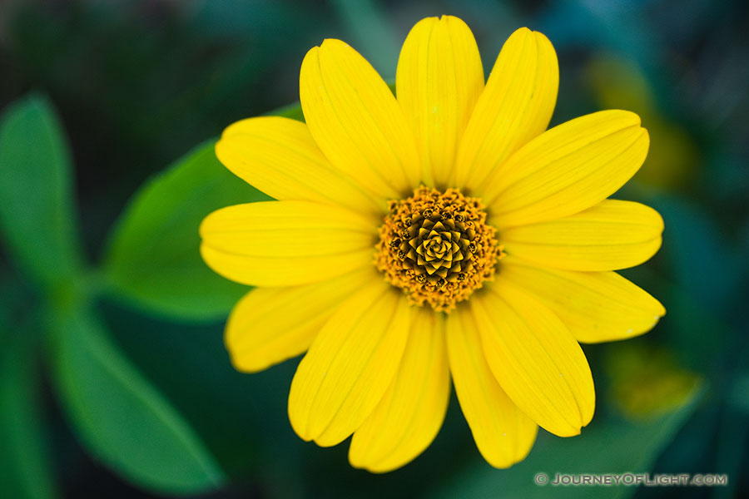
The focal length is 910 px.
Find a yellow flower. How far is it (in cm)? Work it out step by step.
Location: (434, 245)
Opposite edges: (230, 315), (647, 152)
Size in pixels = √((647 - 230)² + (315 - 152)²) = 448 px
Physical size ≈ 6.3 cm
Depth = focal length × physical size / size in pixels = 910 × 6.3 / 448 = 12.8 cm
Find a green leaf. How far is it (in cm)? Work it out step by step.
Location: (124, 412)
Opposite edges: (54, 329), (194, 492)
Size in pixels = √((194 - 54)² + (492 - 329)²) = 215 px
Physical size ≈ 3.7 cm
Depth = focal length × physical size / size in pixels = 910 × 3.7 / 215 = 15.7 cm
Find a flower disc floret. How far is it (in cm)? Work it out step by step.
Location: (437, 247)
Opposite edges: (385, 220), (493, 274)
Size in pixels = √((493 - 385)² + (274 - 220)²) = 121 px
Physical size ≈ 1.8 cm
Depth = focal length × physical size / size in pixels = 910 × 1.8 / 121 = 13.5 cm
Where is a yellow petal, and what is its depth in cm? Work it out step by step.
Location: (285, 243)
Opposite edges: (202, 243), (375, 239)
Size in pixels = √((375 - 202)² + (243 - 239)²) = 173 px
Physical size ≈ 2.4 cm
Depth = focal length × physical size / size in pixels = 910 × 2.4 / 173 = 12.6 cm
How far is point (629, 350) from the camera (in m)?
0.201
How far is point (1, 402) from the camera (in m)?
0.175
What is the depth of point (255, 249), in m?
0.126
